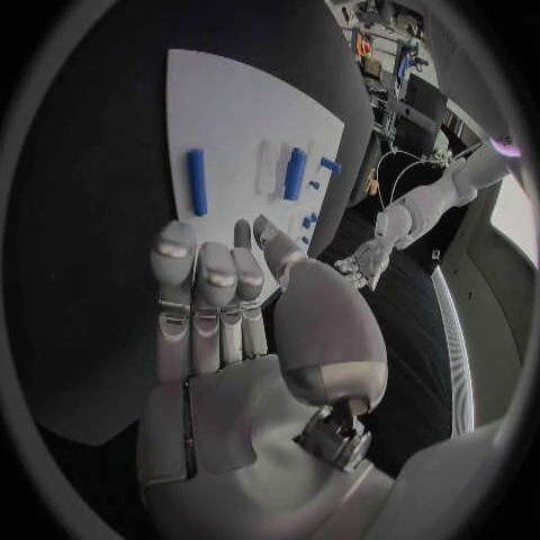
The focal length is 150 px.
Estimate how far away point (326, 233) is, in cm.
62.2
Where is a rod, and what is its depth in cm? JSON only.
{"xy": [197, 181], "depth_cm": 11.3}
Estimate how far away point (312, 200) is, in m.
0.336
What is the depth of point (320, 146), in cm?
24.4
